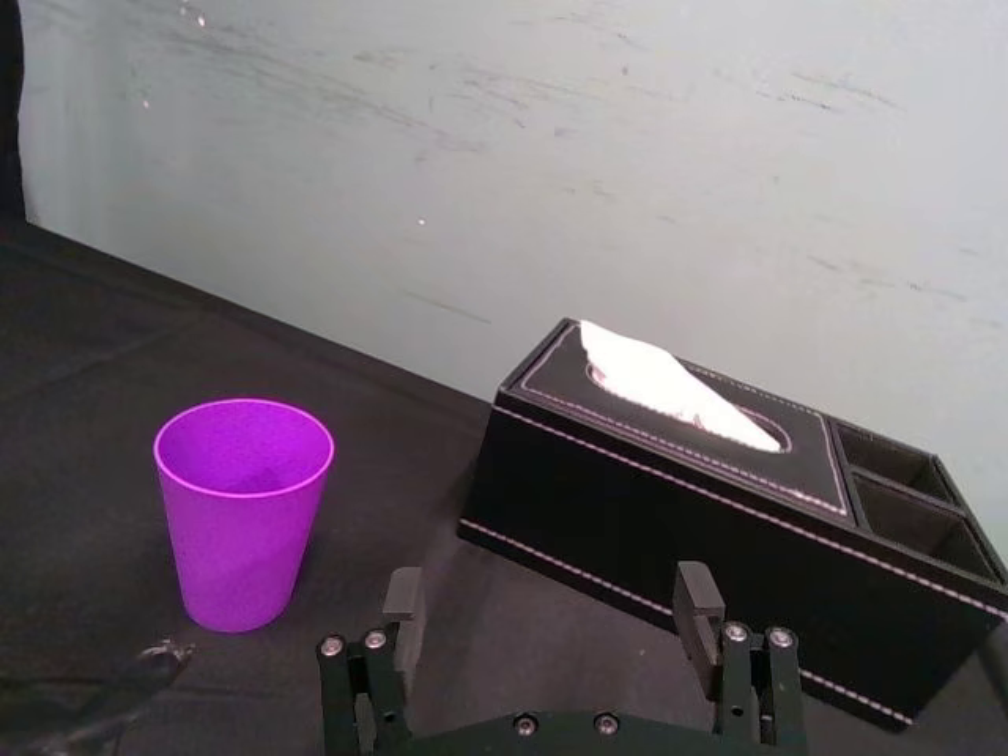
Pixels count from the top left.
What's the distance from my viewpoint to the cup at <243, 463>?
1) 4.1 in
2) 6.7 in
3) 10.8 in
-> 3)
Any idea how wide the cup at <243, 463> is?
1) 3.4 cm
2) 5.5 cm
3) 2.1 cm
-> 2)
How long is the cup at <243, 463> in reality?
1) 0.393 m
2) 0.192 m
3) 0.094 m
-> 3)
